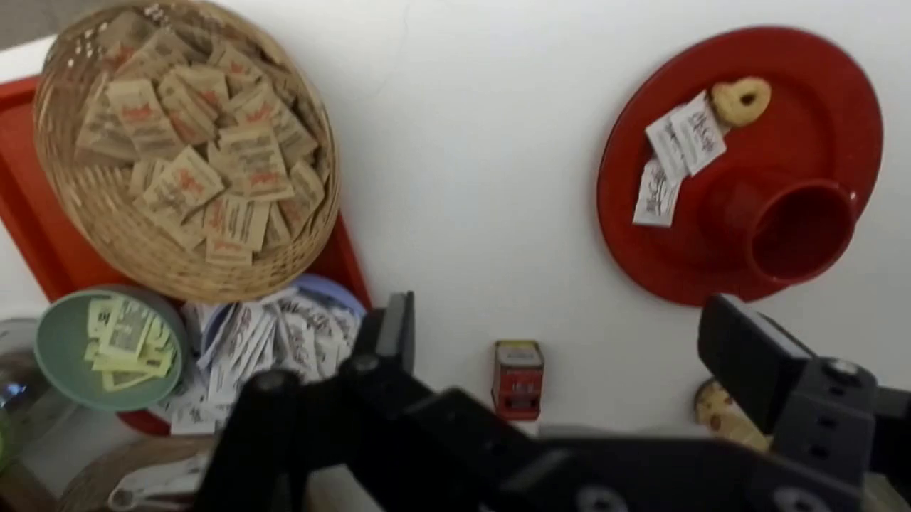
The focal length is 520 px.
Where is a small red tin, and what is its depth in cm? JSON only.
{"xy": [519, 380], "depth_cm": 50.7}
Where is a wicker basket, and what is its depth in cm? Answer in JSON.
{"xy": [193, 285], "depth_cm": 41.7}
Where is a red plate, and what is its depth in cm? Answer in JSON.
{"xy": [661, 262], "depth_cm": 50.7}
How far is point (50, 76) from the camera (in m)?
0.376
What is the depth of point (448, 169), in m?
0.473
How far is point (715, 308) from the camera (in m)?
0.153
